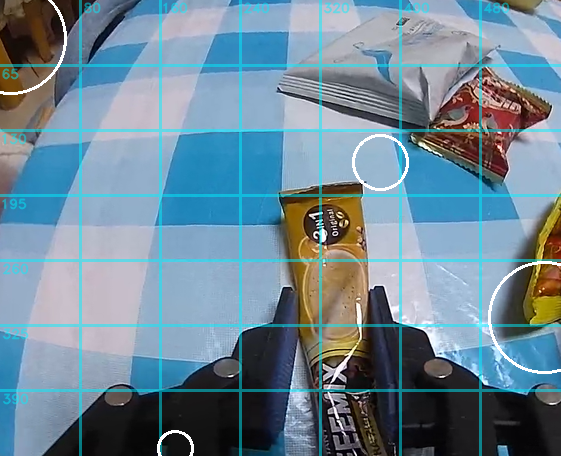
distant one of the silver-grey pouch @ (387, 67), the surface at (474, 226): silver-grey pouch @ (387, 67)
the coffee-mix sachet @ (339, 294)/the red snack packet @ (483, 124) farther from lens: red snack packet
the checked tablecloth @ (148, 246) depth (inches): 5.9
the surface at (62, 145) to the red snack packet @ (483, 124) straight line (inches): 9.2
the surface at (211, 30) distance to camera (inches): 9.9
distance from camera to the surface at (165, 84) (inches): 8.4
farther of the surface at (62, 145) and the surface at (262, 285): surface at (62, 145)
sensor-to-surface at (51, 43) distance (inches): 46.3
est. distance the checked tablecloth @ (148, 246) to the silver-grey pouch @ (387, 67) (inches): 5.7
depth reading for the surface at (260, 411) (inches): 2.8
